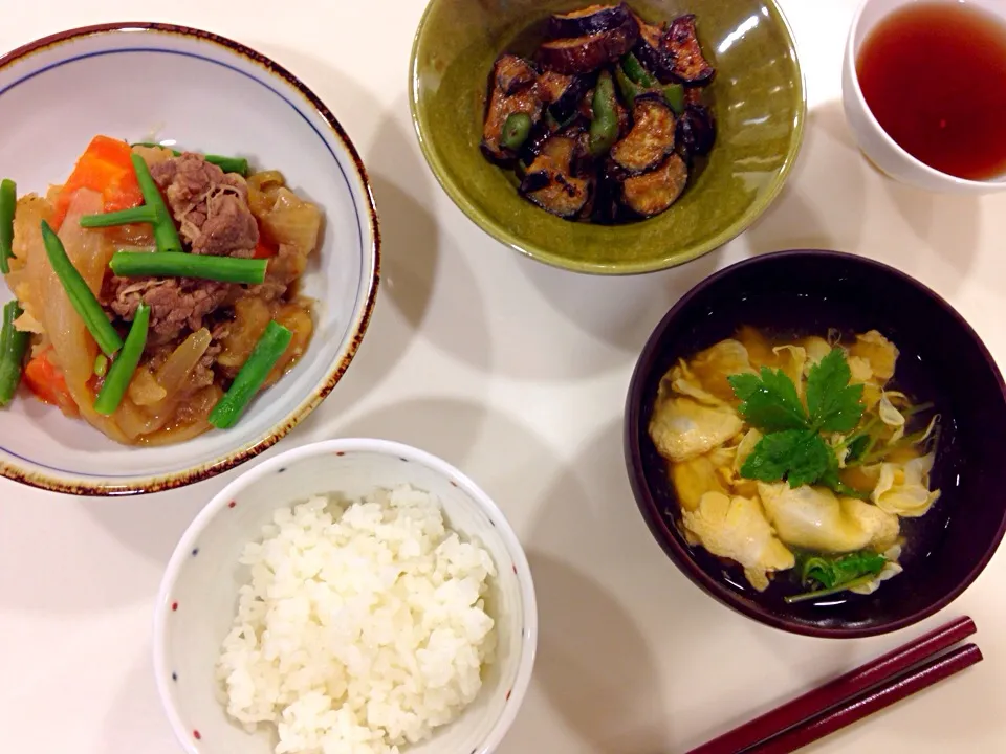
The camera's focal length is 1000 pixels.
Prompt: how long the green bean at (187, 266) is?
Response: I make the green bean at (187, 266) about 5.0 cm.

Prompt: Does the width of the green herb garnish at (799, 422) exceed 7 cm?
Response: No.

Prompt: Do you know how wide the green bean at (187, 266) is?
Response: 0.7 cm

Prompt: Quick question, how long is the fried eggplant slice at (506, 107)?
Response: Estimated 3.6 cm.

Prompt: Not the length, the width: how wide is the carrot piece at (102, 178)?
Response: Looks like 2.3 cm.

